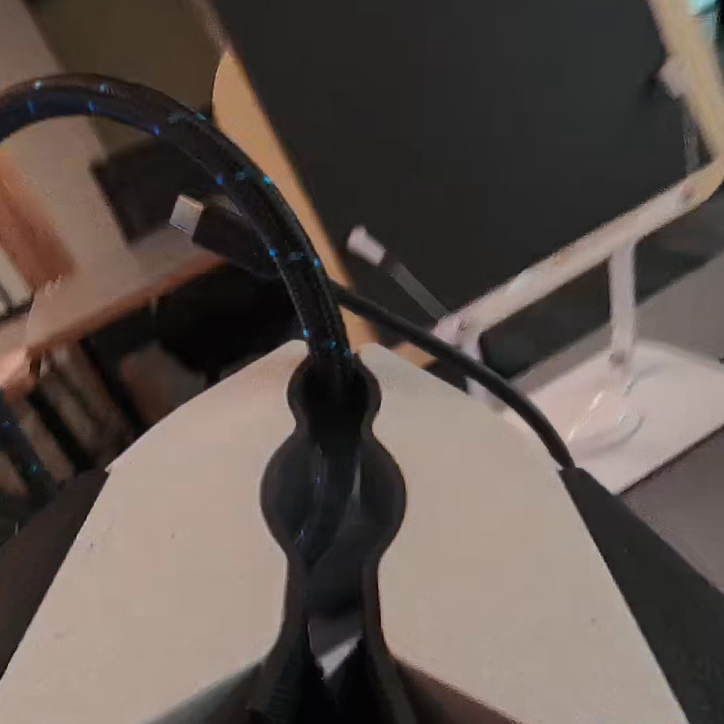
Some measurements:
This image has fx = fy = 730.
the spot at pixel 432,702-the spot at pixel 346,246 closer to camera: the spot at pixel 432,702
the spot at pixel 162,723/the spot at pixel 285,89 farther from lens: the spot at pixel 285,89
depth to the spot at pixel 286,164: 46.3 cm
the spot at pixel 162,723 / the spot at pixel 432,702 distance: 2.5 cm
